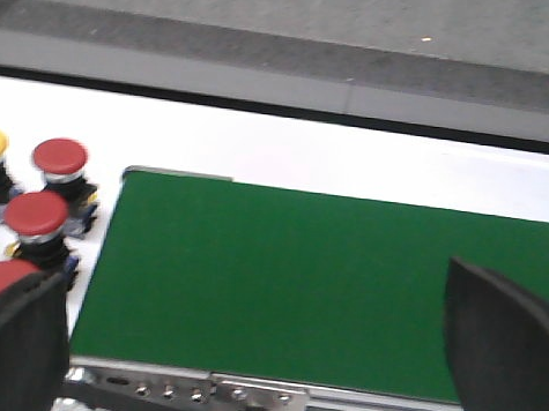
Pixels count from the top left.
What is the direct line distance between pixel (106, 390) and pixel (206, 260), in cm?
Around 9.8cm, point to point.
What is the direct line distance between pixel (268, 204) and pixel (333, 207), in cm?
Around 4.6cm, point to point.
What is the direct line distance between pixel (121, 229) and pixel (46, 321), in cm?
Around 27.2cm, point to point.
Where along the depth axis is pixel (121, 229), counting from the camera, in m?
0.362m from the camera.
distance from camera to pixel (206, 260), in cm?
Estimated at 35.4cm.
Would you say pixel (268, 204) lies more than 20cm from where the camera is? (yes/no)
yes
